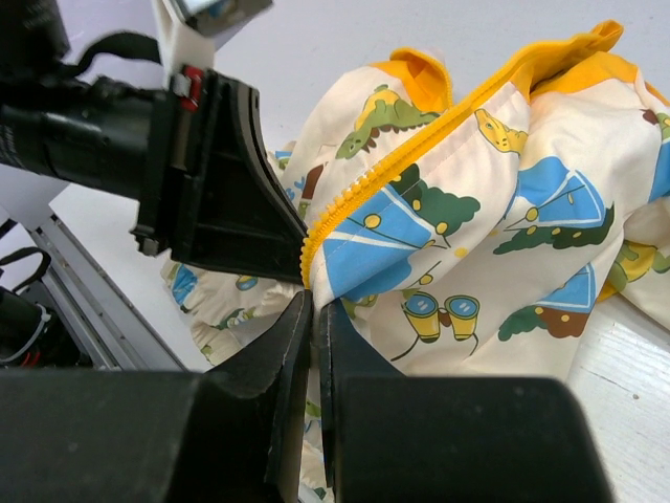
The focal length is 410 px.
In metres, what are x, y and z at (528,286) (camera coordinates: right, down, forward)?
(0.087, 0.013, 0.184)

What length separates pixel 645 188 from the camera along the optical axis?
0.594 feet

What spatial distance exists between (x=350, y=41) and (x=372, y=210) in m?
0.51

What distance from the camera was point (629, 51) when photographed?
13.44 inches

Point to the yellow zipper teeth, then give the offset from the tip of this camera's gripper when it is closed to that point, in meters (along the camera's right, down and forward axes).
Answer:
(408, 154), offset (0.031, -0.051, -0.013)

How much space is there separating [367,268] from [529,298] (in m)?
0.10

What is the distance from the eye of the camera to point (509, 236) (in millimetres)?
171

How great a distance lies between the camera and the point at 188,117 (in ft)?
0.62

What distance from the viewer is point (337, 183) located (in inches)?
8.67

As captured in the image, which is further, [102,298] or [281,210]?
[102,298]

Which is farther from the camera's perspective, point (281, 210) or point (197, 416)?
point (281, 210)

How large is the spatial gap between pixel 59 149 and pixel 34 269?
432mm

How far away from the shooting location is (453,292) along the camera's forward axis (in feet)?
0.61

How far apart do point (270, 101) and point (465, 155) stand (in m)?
0.46

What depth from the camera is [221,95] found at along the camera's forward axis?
19.4cm

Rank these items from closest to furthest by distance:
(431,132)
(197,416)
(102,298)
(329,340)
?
(197,416), (329,340), (431,132), (102,298)

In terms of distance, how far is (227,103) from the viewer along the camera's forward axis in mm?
196

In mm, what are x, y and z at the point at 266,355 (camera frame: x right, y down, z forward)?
(-15, 21, 88)
